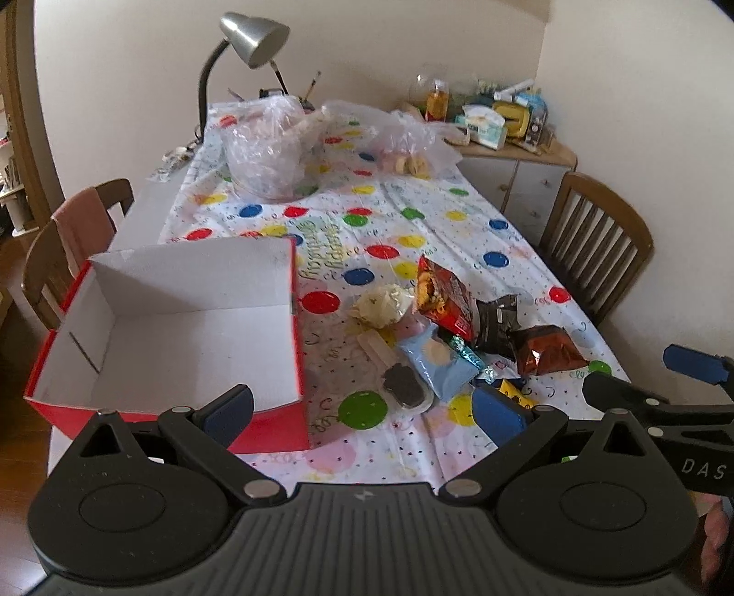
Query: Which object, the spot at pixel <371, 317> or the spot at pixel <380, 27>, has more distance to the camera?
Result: the spot at pixel <380, 27>
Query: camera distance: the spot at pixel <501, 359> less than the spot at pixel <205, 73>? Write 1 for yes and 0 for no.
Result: 1
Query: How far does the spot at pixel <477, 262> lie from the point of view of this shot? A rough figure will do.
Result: approx. 55 centimeters
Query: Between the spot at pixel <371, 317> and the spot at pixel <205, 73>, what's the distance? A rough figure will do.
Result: approx. 80 centimeters
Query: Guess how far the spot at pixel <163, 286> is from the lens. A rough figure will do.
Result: approx. 39 centimeters
